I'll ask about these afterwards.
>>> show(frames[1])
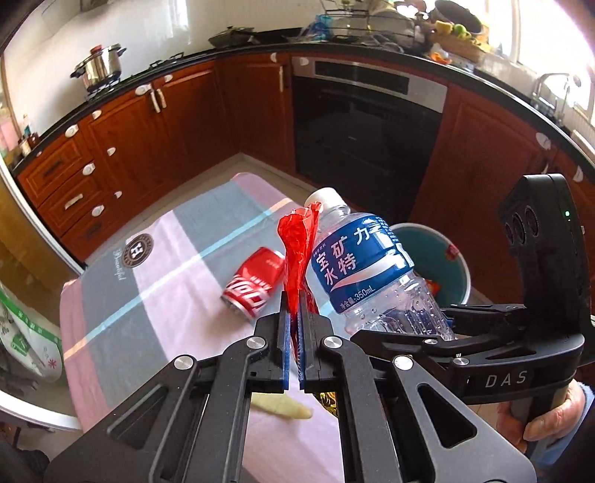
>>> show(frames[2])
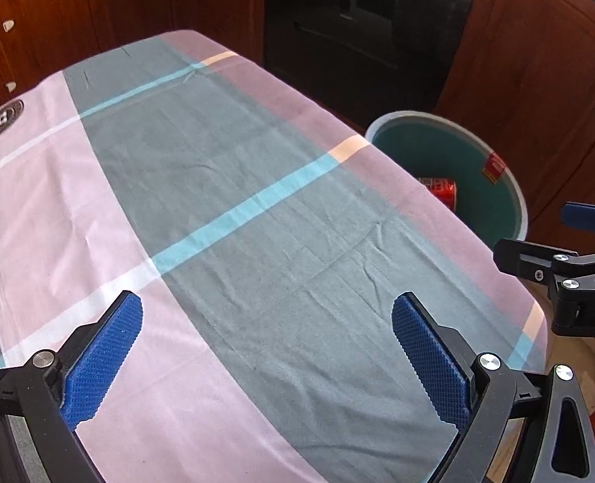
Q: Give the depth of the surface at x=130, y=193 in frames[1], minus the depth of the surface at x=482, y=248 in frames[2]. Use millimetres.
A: 779 millimetres
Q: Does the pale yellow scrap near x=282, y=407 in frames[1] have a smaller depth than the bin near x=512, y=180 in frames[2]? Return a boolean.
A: true
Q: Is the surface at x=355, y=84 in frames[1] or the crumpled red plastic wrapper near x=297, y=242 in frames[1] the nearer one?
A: the crumpled red plastic wrapper near x=297, y=242 in frames[1]
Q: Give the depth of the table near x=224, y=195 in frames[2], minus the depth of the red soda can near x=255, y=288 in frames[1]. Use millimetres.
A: -70 millimetres
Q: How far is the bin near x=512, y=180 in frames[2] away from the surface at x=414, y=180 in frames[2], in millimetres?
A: 225 millimetres
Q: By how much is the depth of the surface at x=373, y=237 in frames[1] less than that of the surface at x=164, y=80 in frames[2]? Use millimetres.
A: 149 millimetres
